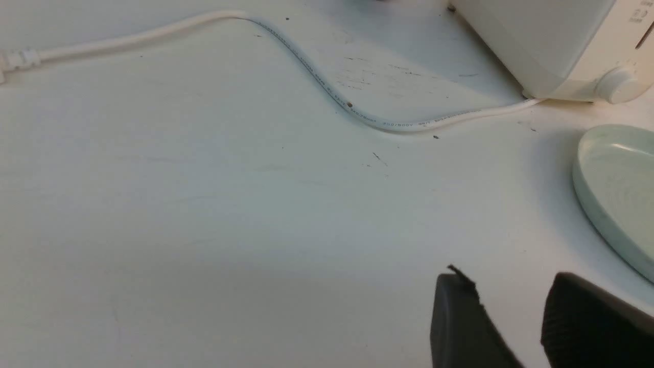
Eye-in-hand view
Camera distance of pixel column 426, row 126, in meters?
Roughly 0.352 meters
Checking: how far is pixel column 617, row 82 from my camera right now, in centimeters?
Roughly 38.4 centimeters
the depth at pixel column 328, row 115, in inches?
Roughly 13.0 inches
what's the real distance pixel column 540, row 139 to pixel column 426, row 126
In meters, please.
Roughly 0.106 meters
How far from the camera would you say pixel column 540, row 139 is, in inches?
Roughly 15.1 inches
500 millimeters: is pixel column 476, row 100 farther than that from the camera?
Nope
